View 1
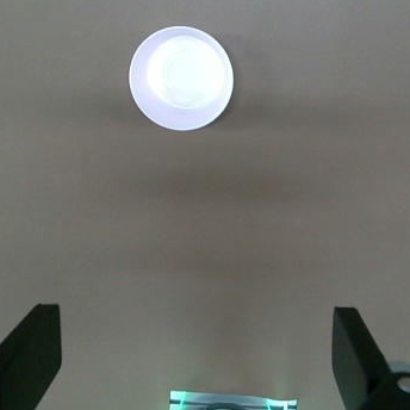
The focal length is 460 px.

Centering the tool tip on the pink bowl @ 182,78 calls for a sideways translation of 47 mm to the left.
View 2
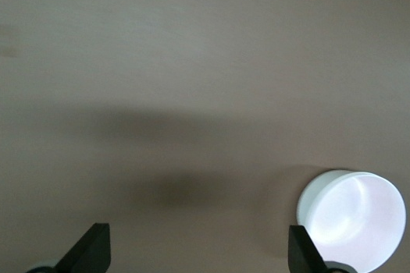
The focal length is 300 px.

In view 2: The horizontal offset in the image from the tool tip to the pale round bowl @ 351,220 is 175 mm to the right.
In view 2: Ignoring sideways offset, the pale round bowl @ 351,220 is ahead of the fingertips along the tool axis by 205 mm.
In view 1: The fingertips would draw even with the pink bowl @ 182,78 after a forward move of 410 mm.
